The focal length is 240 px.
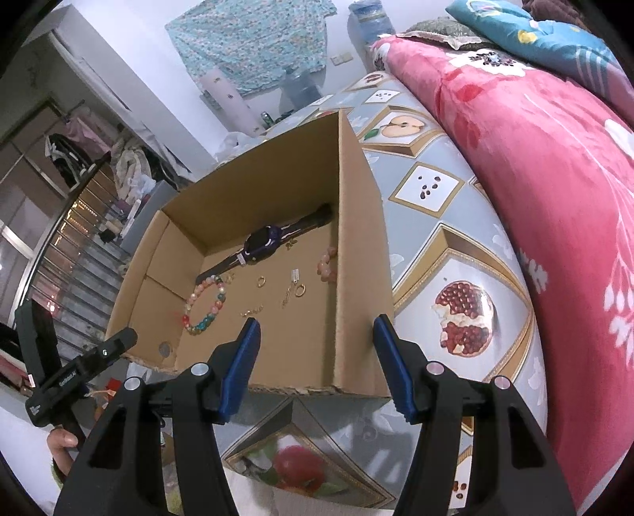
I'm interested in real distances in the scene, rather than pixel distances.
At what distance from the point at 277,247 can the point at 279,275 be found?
41mm

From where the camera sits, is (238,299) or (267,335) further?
(238,299)

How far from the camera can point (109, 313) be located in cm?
172.3

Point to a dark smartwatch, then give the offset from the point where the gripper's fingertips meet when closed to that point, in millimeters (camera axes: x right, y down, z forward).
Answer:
(259, 240), offset (-71, -64, 173)

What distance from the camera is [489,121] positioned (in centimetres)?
20.8

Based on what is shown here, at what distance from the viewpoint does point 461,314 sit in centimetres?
16.2

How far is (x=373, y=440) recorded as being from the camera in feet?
0.477

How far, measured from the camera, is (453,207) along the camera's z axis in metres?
0.211

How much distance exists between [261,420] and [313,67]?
2.230m

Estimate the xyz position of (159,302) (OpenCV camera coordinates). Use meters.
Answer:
(-0.214, 0.055, 0.282)

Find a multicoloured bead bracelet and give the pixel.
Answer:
(204,305)

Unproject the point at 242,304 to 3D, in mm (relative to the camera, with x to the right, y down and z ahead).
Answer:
(-85, 50, 277)

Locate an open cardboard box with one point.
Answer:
(356, 246)

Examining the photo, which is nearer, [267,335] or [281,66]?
[267,335]

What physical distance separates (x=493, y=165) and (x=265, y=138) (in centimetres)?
50.4

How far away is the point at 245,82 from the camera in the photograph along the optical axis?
162.5 cm

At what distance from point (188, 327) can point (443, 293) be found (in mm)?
318

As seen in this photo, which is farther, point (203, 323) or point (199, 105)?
point (199, 105)

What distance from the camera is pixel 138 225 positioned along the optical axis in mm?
1252

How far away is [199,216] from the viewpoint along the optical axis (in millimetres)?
321

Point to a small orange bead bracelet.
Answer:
(328, 264)

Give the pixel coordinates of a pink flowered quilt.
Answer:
(535, 166)
